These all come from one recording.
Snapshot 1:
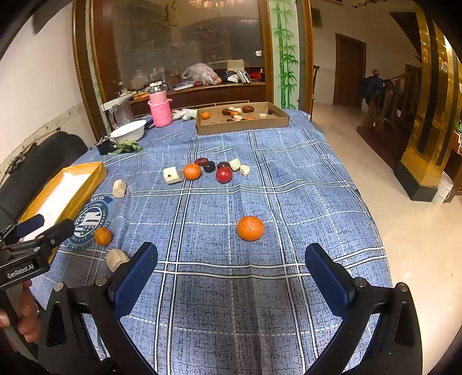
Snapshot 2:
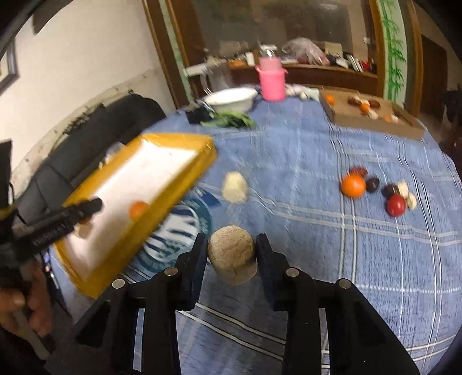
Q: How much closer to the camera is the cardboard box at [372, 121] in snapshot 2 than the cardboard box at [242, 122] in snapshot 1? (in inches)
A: 9.0 inches
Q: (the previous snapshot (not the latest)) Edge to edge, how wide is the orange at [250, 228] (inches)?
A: 1.4 inches
